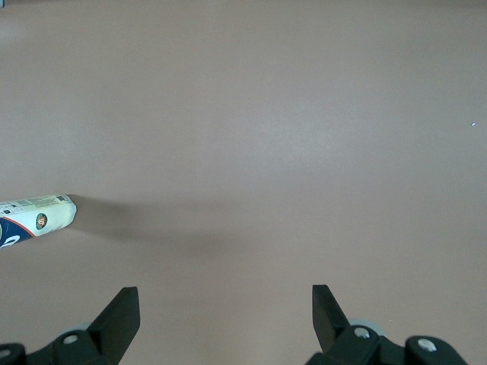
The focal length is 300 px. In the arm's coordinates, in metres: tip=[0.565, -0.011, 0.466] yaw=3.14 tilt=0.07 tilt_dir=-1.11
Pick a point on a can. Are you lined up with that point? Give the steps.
Can: at (27, 218)
Spot straight below the gripper: (245, 200)
Gap right in the picture ≈ -0.340 m
Gap up in the picture ≈ -0.007 m
Picture right, in the arm's axes = (cos(yaw), sin(yaw)) = (cos(3.14), sin(3.14)) = (-1.000, 0.002)
Picture up, in the arm's axes = (-sin(yaw), cos(yaw)) = (-0.002, -1.000)
Move = gap right · picture right + gap up · picture up = -0.340 · (-1.000, 0.002) + (-0.007) · (-0.002, -1.000) = (0.340, 0.006) m
Goal = tip + move = (0.565, -0.011) + (0.340, 0.006) = (0.905, -0.005) m
Length of the move = √(0.340² + 0.006²) = 0.340 m
Lined up (within 0.02 m)? 0.340 ≥ 0.02, so no
